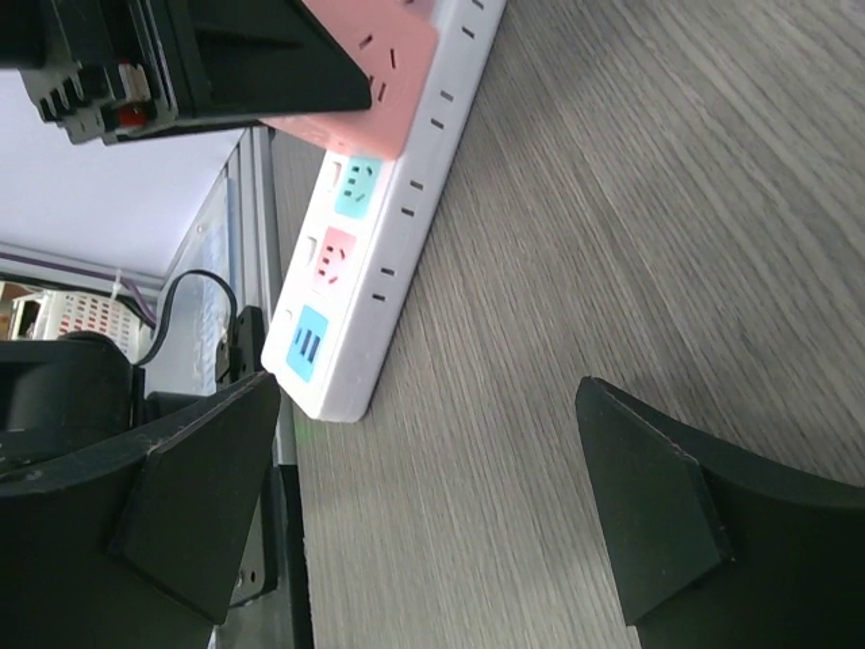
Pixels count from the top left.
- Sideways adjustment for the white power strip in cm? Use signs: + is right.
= -2.7
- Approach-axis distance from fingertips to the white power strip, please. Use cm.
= 11.4
